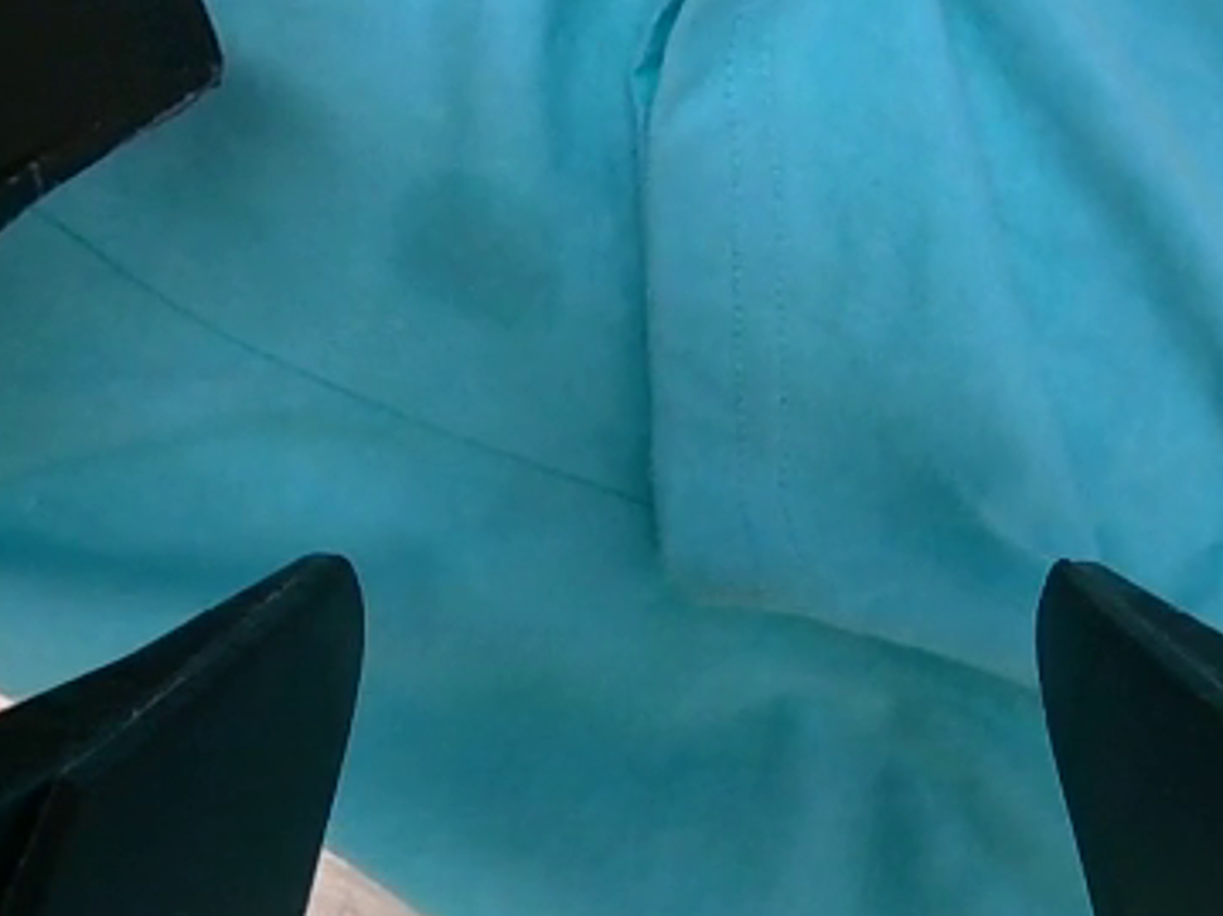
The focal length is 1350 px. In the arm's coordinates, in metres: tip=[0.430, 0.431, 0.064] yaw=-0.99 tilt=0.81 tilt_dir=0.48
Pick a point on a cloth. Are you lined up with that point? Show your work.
Cloth: at (904, 90)
Where the gripper would land if lowered vertically: (646, 502)
Gap right in the picture ≈ 0.038 m
Gap up in the picture ≈ 0.059 m
Picture right, in the arm's axes = (cos(yaw), sin(yaw)) = (cos(-0.99), sin(-0.99)) = (0.549, -0.836)
Picture up, in the arm's axes = (-sin(yaw), cos(yaw)) = (0.836, 0.549)
Move = gap right × picture right + gap up × picture up = 0.038 × (0.549, -0.836) + 0.059 × (0.836, 0.549) = (0.070, 0.001) m
New position = tip + move = (0.430, 0.431) + (0.070, 0.001) = (0.500, 0.432) m
Length of the move = √(0.070² + 0.001²) = 0.070 m
Lined up (within 0.02 m)? 0.070 ≥ 0.02, so no
